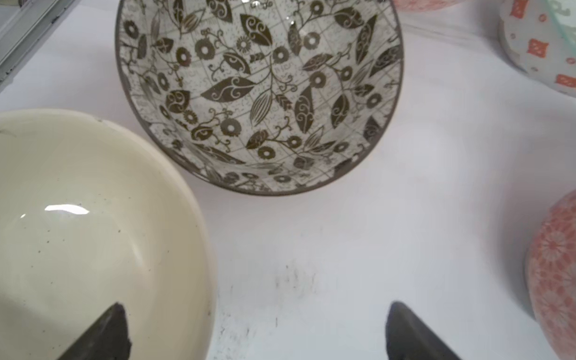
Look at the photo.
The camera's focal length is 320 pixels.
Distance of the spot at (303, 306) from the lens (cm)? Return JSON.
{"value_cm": 17.8}
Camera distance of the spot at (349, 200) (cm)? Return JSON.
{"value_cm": 18.7}
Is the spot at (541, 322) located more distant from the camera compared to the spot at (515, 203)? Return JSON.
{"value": false}
